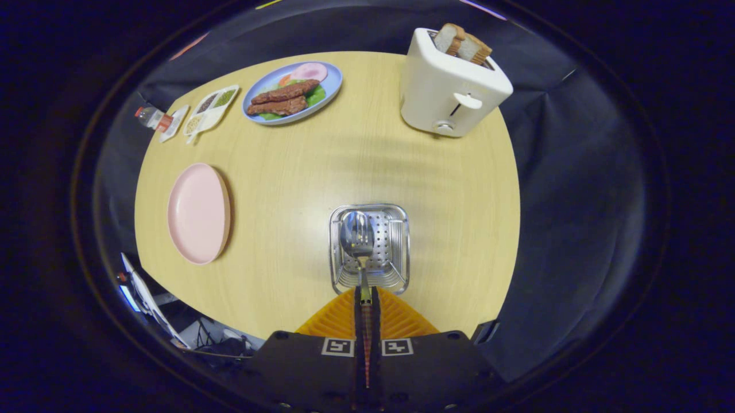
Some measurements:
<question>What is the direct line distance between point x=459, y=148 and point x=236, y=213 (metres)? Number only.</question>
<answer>0.42</answer>
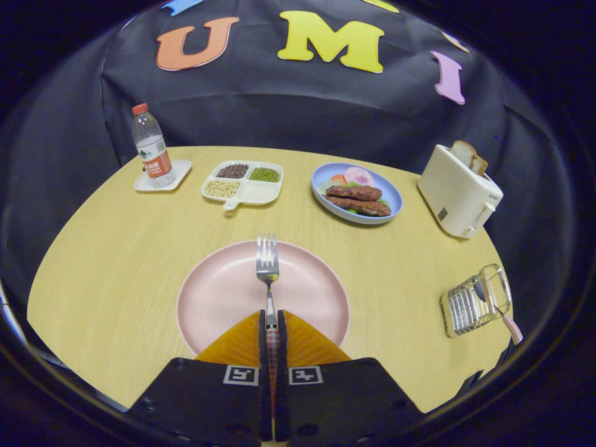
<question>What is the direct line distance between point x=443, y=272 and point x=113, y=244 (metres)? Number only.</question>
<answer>0.62</answer>
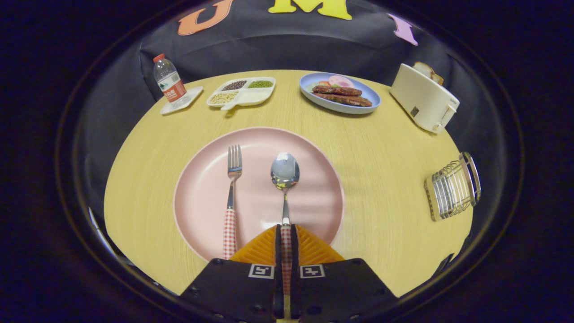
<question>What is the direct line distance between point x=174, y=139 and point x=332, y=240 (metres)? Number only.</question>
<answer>0.34</answer>
